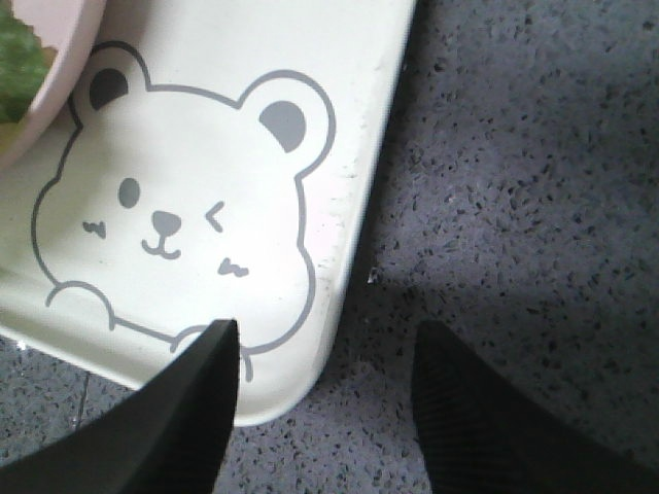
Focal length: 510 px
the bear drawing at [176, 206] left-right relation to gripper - Left.
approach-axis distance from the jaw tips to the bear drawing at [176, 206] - 2.6 inches.
